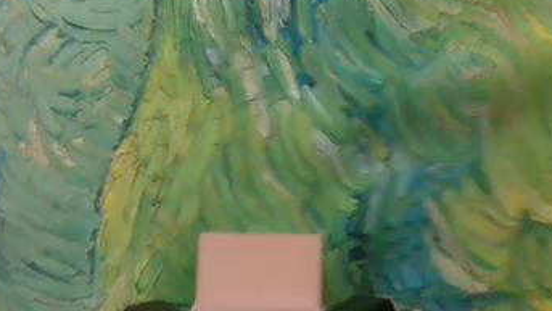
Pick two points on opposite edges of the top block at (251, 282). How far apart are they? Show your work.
True size ≈ 5.9 cm
Edge pixels: (197, 282), (321, 282)
Size in the image = 321 - 197 = 124 px
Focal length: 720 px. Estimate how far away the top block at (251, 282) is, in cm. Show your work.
Distance from the camera = focal length · true size / size in the image = 720 · 5.9 / 124 = 34.3 cm
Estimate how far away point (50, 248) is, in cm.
40.1
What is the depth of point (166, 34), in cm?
42.9
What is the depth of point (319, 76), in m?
0.43
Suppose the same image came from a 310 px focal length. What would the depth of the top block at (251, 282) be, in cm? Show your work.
Distance from the camera = focal length · true size / size in the image = 310 · 5.9 / 124 = 14.8 cm
